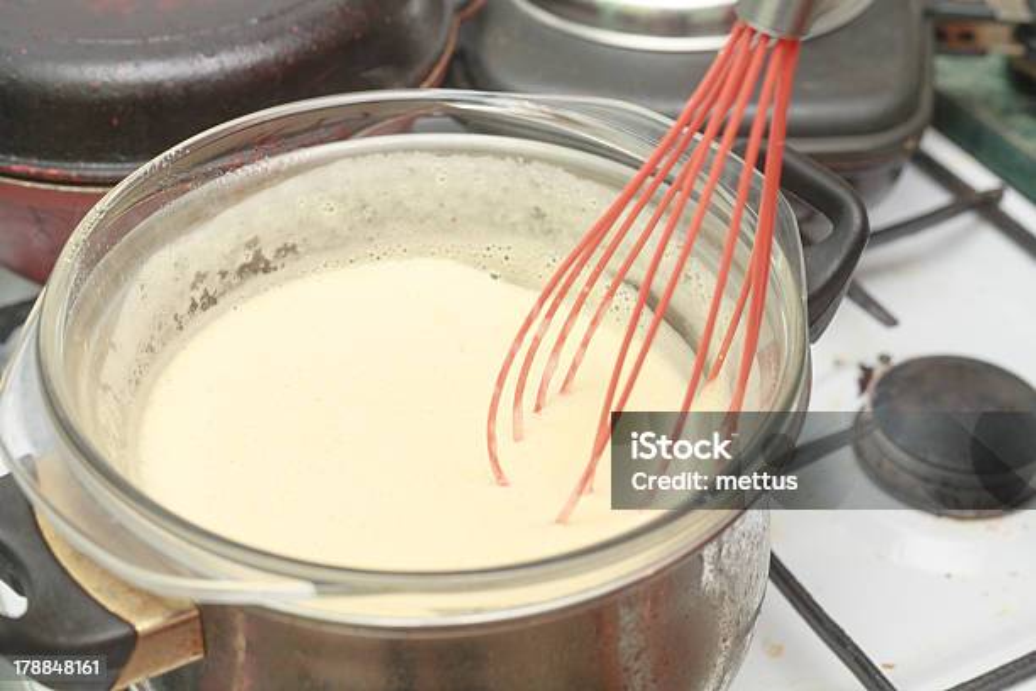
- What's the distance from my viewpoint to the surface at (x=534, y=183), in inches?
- 23.4 in
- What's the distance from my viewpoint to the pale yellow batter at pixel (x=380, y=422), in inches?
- 21.5 in
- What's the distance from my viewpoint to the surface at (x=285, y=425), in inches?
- 21.5 in
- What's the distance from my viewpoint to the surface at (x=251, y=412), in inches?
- 21.7 in
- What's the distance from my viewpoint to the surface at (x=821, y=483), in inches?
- 24.6 in
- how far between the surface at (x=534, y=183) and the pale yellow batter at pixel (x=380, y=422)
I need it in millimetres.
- 94 mm
